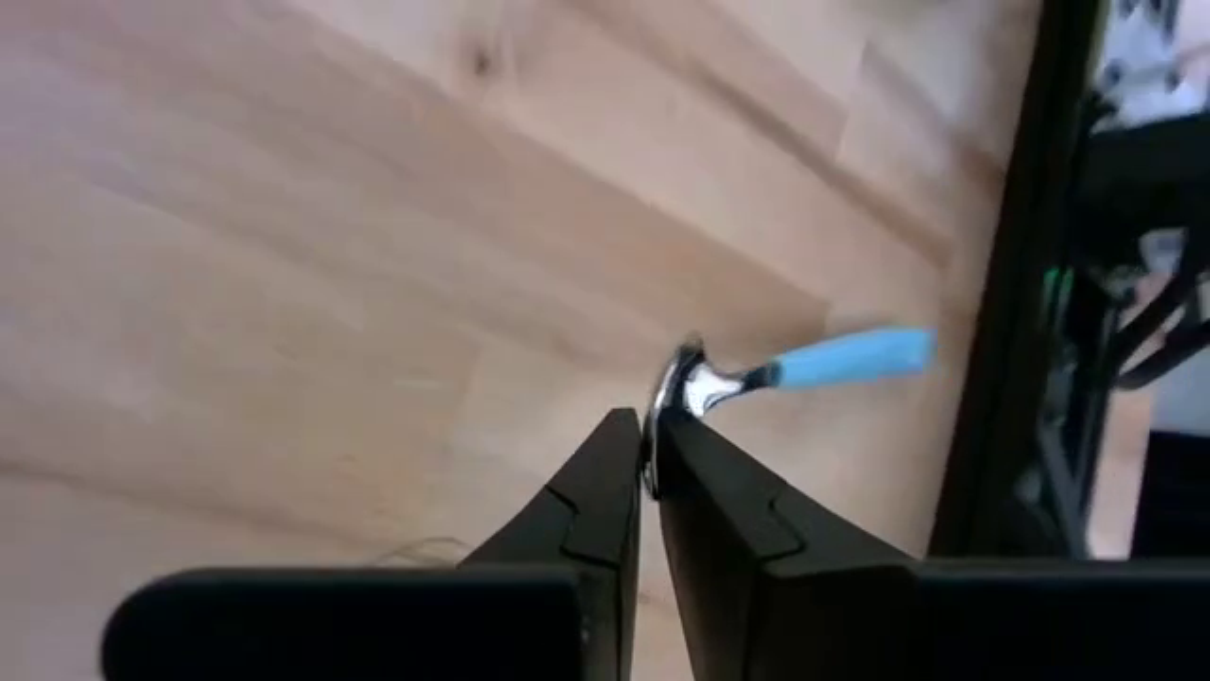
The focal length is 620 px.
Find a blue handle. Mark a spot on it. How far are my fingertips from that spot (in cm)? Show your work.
Where the fingertips would meet: at (660, 445), depth ≈ 10.9 cm
Blue handle: at (866, 356), depth ≈ 20.4 cm
Forward = object depth − fingertip depth = 20.4 − 10.9 = 9.5 cm
Right of the fingertips ≈ 7.8 cm
Down from the fingertips ≈ -1.3 cm
Straight-line distance = √(forward² + right² + down²) = √(9.5² + 7.8² + (-1.3)²) = 12.4 cm
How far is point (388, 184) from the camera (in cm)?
13.2
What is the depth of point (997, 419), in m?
0.232
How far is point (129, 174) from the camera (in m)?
0.109
